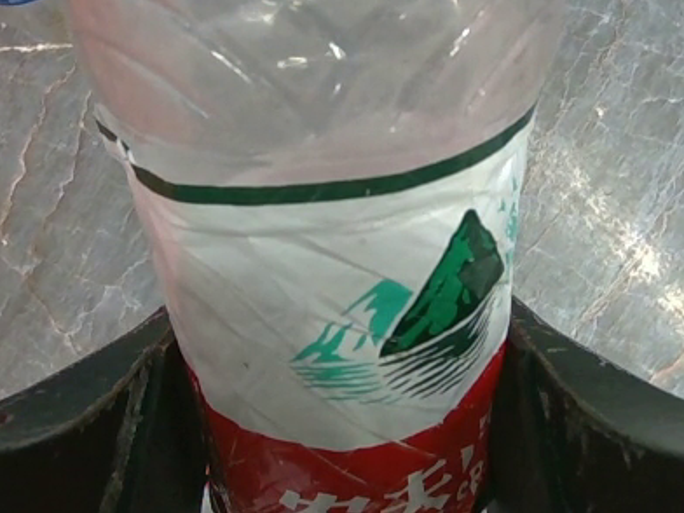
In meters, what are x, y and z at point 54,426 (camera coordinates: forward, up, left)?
(0.074, -0.018, 0.030)

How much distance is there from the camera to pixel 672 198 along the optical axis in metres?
0.298

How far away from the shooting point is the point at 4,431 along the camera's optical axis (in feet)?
0.240

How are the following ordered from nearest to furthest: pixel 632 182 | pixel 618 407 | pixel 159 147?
1. pixel 159 147
2. pixel 618 407
3. pixel 632 182

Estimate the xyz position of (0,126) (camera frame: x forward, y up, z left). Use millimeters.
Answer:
(307, 59, 154)

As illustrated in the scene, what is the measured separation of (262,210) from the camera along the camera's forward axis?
0.065m

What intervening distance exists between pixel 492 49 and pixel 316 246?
2.5cm

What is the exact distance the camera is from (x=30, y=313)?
313 millimetres

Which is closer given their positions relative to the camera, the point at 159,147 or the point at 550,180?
the point at 159,147

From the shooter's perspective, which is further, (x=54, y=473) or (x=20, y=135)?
(x=20, y=135)

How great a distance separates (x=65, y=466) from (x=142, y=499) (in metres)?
0.028

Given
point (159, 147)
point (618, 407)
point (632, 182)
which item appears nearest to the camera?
point (159, 147)

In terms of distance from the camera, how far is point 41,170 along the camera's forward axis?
30.8cm

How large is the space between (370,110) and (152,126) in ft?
0.066

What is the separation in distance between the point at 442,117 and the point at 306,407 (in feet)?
0.122

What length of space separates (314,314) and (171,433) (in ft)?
0.149

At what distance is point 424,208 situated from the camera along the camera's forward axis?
6.6cm

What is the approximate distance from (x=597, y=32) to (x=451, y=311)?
0.862 feet

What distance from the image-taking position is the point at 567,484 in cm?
8.7

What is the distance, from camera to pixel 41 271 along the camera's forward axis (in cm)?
31.1

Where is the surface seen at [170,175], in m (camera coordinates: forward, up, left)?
(0.065, 0.008, 0.016)

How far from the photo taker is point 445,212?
6.7 centimetres

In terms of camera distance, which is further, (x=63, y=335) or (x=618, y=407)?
(x=63, y=335)
